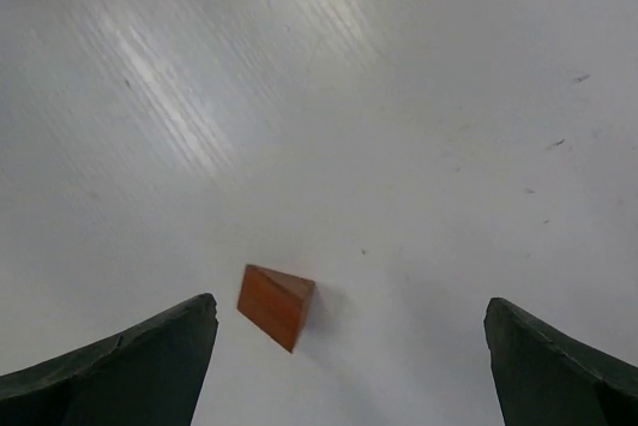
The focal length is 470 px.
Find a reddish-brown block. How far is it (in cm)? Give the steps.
Pixel: (275, 299)
Endpoints: (265, 331), (281, 272)
Size in pixels = √((281 − 265)² + (331 − 272)²) = 61 px
Actual size ≈ 3.4 cm
Distance from the camera = focal length × actual size ÷ size in pixels = 470 × 3.4 ÷ 61 = 26.2 cm
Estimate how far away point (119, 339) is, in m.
0.104
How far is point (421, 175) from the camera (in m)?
0.266
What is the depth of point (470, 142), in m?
0.261
